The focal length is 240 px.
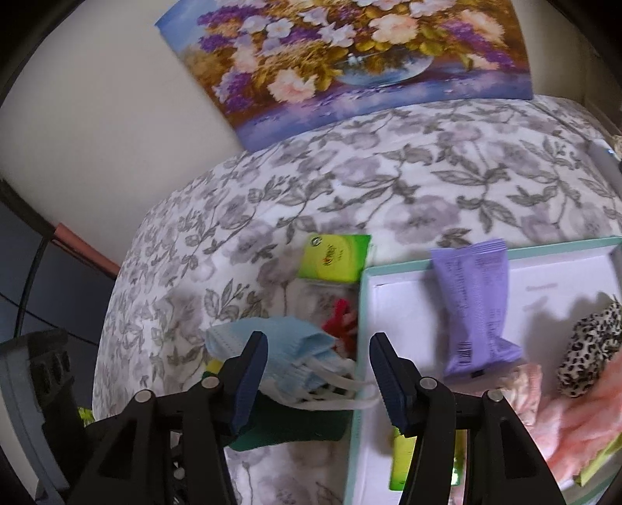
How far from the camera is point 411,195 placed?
9.17 inches

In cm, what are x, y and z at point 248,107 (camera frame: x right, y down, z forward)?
(-12.6, -31.4, 35.8)

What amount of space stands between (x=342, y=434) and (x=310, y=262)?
0.505 feet

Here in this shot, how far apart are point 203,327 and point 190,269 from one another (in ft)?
0.398

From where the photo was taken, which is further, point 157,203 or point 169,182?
point 157,203

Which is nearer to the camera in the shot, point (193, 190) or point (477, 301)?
point (477, 301)

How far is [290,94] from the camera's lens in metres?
0.332

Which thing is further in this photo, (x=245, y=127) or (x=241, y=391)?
(x=245, y=127)

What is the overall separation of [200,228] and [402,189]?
1.136 ft

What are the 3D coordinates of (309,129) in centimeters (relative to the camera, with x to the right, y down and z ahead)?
(-1.0, -27.0, 38.8)

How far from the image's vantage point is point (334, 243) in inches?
8.64

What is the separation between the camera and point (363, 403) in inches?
5.08

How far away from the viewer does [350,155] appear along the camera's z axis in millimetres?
305

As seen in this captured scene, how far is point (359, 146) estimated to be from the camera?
0.308 meters

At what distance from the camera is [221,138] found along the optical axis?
0.465m

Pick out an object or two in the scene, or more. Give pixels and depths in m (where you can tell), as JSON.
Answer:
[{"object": "box", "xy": [544, 248]}, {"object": "blue mask", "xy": [280, 349], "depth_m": 0.138}]

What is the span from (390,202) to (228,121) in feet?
1.214

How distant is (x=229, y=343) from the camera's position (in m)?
0.140
